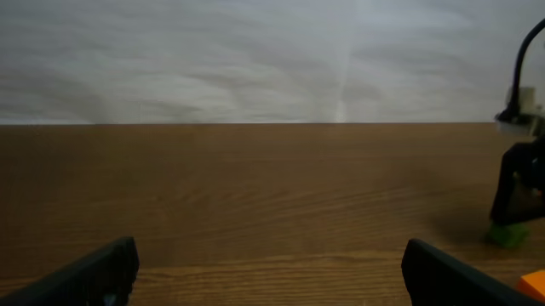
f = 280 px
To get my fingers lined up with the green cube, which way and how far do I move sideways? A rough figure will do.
Right 286 millimeters.
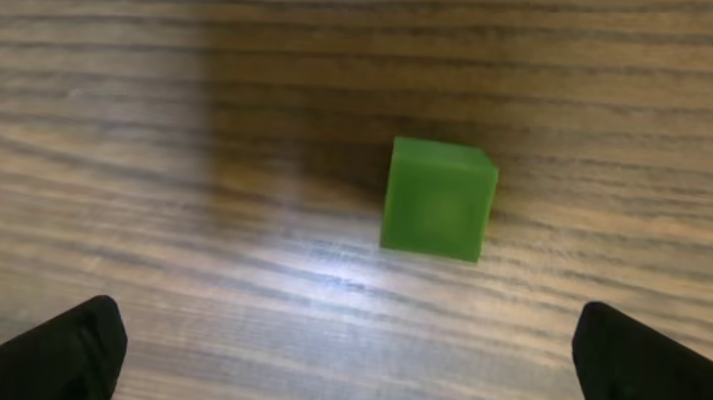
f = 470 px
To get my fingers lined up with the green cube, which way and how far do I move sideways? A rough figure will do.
Right 23 millimeters.
